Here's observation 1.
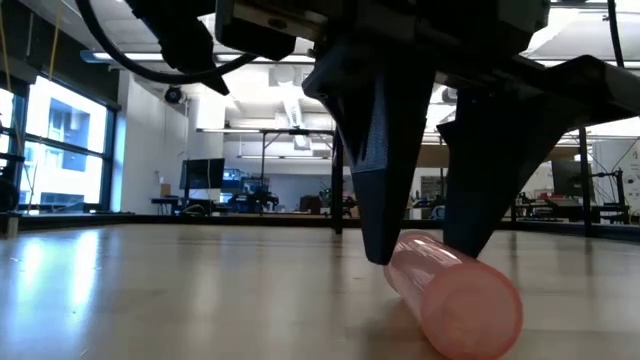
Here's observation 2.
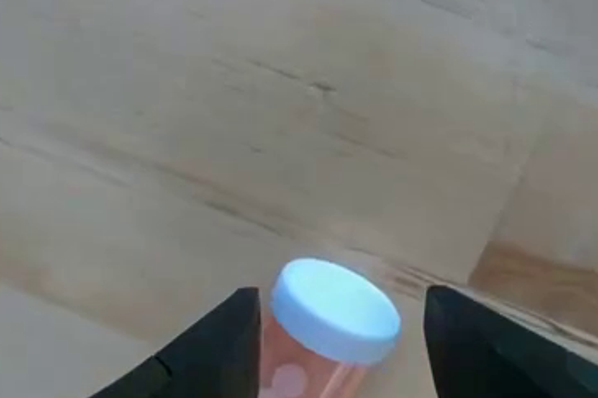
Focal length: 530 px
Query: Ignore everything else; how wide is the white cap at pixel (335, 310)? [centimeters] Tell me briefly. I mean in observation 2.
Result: 2 cm or so.
